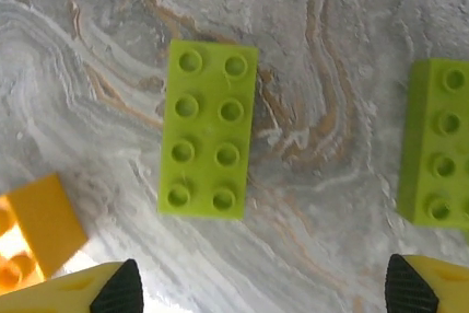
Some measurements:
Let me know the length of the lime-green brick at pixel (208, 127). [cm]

6.3 centimetres.

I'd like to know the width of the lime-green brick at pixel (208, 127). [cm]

3.1 centimetres.

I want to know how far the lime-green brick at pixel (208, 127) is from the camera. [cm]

15.4 centimetres.

